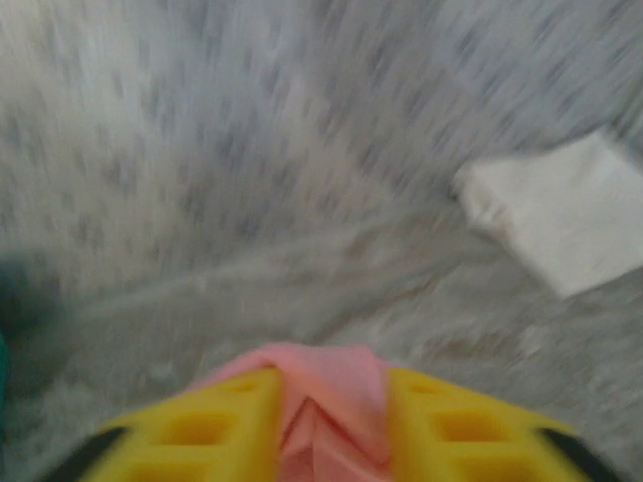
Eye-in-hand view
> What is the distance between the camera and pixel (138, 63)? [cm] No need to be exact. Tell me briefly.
The depth is 33 cm.
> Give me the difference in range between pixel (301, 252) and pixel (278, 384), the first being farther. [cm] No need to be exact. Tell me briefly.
Estimated 46 cm.
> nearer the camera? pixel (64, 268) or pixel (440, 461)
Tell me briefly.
Pixel (440, 461) is the nearer one.
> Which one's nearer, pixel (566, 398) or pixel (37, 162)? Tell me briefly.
Pixel (37, 162), I think.
